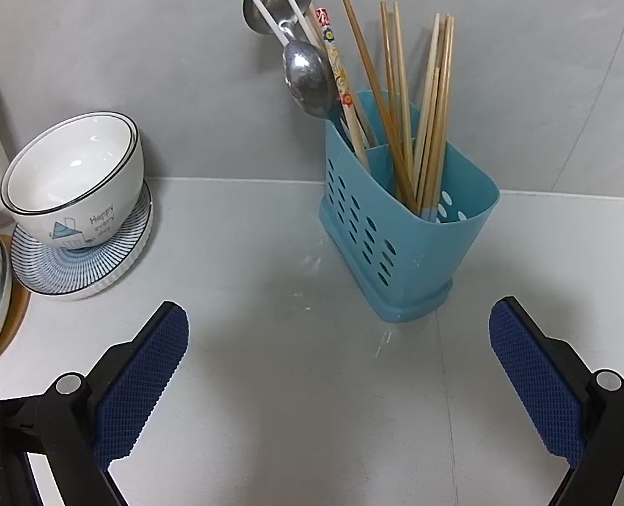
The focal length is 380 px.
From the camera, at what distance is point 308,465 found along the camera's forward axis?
0.252 metres

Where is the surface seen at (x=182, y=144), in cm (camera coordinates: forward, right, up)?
(40.7, -15.1, 12.1)

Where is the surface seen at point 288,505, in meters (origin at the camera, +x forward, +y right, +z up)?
(0.232, -0.020, -0.185)

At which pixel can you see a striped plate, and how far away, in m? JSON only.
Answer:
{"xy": [80, 269], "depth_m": 0.337}

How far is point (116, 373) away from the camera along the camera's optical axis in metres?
0.076

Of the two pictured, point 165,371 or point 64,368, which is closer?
point 165,371

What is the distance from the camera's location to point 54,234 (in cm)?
28.5

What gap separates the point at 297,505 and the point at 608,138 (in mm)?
510

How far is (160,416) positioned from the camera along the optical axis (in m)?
0.271

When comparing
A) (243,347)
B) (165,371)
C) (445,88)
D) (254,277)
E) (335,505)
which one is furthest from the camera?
(254,277)

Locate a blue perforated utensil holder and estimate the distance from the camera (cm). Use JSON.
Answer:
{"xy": [405, 230], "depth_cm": 24.6}

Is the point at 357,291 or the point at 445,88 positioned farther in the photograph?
the point at 357,291

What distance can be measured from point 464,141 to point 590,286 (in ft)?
0.731

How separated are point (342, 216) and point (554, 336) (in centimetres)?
24.0

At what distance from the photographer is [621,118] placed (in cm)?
32.3

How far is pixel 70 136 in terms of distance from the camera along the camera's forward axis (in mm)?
364

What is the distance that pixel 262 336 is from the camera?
31.9 centimetres

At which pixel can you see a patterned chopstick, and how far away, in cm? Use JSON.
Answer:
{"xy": [338, 71], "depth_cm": 25.1}

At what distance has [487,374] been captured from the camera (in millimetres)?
292

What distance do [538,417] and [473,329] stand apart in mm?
265
